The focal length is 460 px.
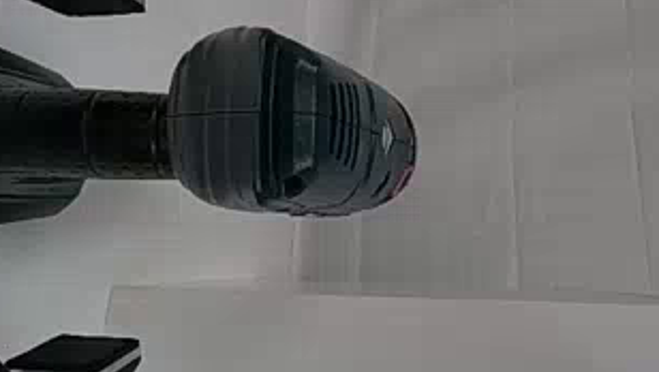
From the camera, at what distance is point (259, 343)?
0.899ft

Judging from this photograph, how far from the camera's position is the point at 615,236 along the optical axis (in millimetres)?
809

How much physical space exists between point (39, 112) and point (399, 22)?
0.88m

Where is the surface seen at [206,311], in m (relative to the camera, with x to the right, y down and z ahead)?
(-0.073, 0.074, 0.282)

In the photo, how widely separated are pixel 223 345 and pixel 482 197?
0.68 m

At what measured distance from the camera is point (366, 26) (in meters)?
0.94

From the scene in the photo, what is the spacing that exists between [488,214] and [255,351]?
665 millimetres

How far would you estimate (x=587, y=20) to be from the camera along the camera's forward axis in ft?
2.93

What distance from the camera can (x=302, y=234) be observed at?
0.87m

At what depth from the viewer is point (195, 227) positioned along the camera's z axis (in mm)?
425

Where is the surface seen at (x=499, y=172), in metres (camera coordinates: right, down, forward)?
(0.323, -0.026, 0.855)

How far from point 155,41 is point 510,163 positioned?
0.69 m

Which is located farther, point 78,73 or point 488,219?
point 488,219

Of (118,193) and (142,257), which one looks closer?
(118,193)

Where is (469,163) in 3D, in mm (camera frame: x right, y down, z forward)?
(268, -43, 865)

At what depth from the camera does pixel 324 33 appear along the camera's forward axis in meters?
0.94

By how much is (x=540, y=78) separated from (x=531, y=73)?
0.061 feet

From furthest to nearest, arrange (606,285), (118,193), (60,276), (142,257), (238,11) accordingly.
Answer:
(606,285)
(238,11)
(142,257)
(118,193)
(60,276)

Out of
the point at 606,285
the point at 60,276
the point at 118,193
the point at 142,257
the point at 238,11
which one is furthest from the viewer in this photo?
the point at 606,285

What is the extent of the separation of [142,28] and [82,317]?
19.7 cm

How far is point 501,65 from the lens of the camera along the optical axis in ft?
2.94

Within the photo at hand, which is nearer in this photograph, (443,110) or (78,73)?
(78,73)

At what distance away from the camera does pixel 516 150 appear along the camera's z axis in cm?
85.9
